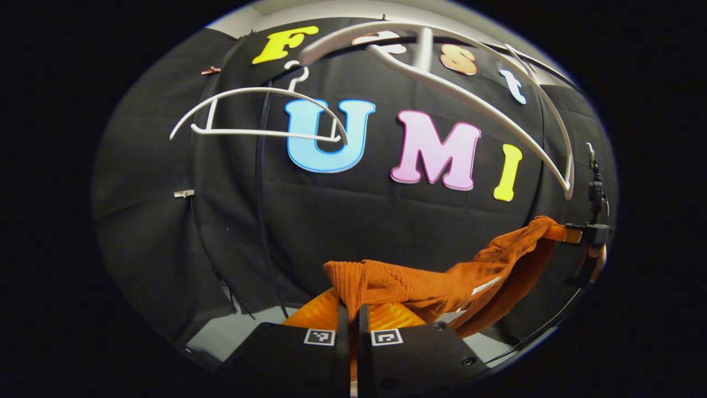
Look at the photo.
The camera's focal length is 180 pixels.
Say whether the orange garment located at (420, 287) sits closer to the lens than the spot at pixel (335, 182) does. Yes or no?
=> Yes
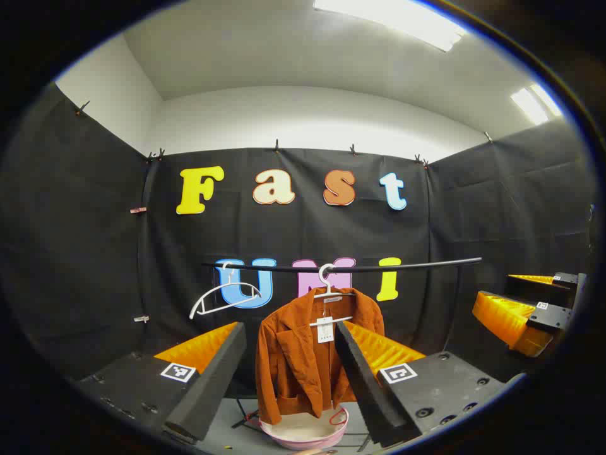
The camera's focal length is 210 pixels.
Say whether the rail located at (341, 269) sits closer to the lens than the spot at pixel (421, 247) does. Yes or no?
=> Yes
